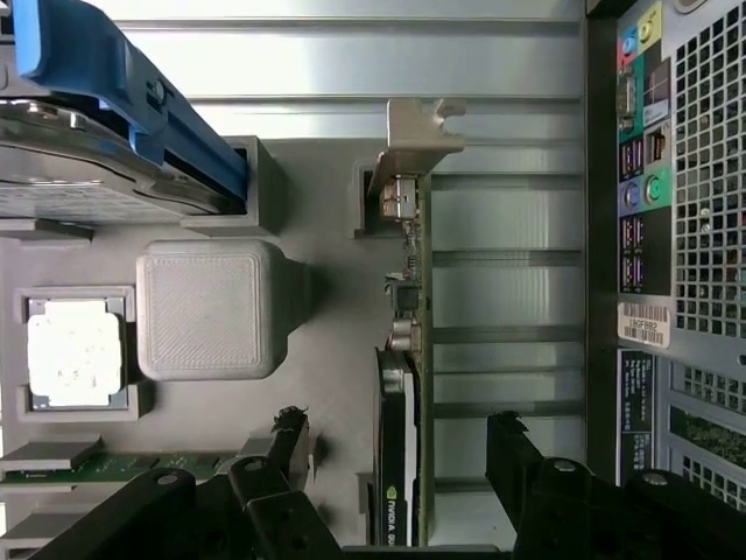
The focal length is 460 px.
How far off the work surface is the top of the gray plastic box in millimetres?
~143 mm
